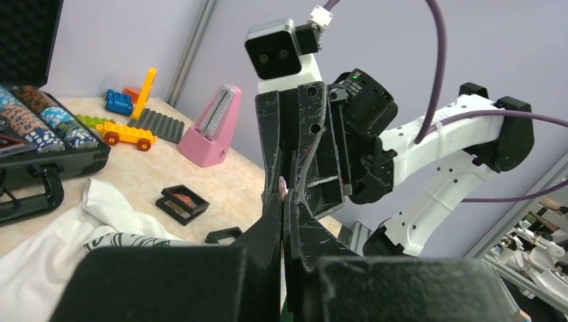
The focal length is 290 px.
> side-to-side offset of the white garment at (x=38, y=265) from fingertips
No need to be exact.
left 12 inches
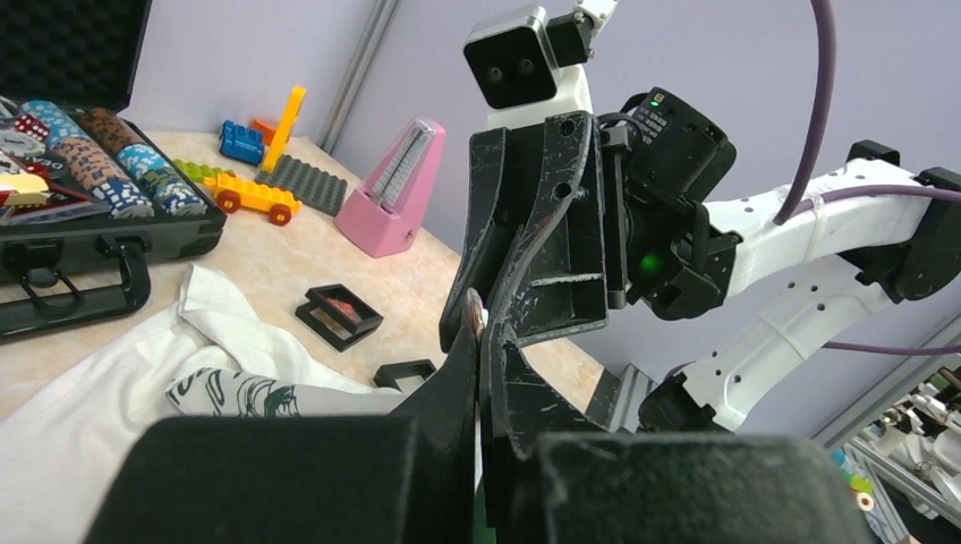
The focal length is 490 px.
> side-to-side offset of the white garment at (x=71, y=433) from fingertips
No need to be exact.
left 11 inches
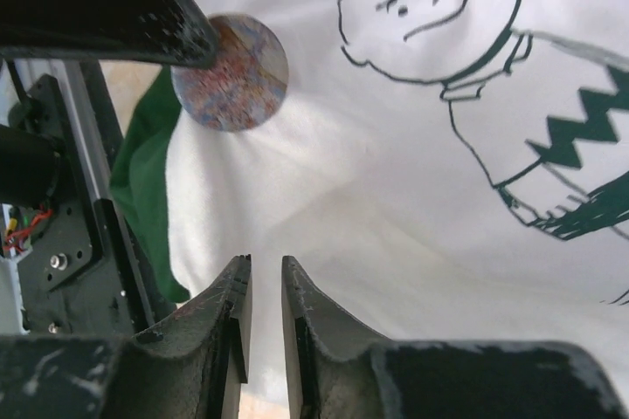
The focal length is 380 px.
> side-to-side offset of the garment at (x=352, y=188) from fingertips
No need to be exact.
right 2 inches
